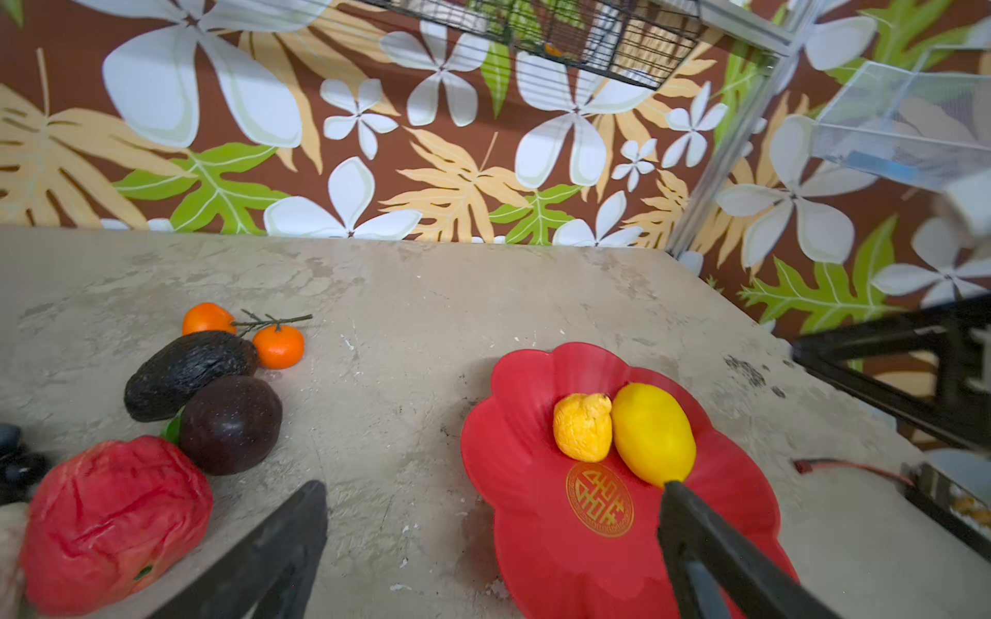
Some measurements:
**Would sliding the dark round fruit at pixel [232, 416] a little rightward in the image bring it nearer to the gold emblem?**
yes

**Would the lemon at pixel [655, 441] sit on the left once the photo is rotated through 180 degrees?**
yes

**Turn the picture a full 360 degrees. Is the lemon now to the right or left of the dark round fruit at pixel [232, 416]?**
right

